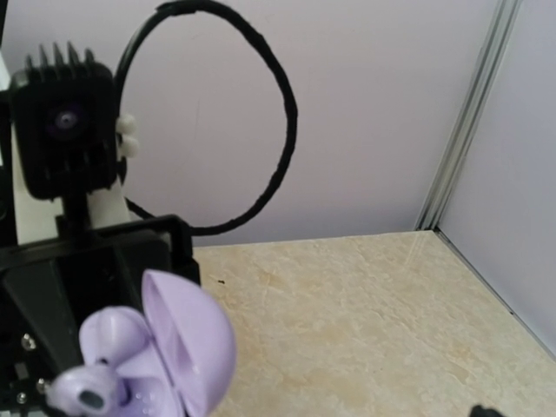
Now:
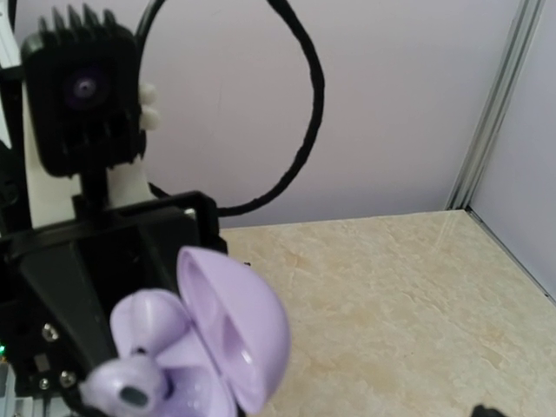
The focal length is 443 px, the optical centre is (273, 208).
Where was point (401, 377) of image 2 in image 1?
[371, 392]
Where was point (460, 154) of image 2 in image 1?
[428, 176]
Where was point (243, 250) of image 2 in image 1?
[217, 269]
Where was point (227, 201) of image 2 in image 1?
[205, 220]
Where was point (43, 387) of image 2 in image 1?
[21, 401]
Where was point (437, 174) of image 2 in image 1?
[406, 195]
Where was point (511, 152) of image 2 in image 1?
[478, 175]
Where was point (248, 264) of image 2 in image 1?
[222, 282]
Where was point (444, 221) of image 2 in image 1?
[413, 241]
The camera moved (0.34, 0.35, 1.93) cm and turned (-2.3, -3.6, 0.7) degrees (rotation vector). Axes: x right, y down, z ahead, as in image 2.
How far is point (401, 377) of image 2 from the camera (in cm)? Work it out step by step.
In image 1: (371, 392)
Lens distortion: too large to triangulate
Estimated depth ≈ 51.9 cm
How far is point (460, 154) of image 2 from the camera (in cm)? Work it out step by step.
In image 1: (428, 176)
Lens distortion: too large to triangulate
Estimated depth ≈ 85.9 cm
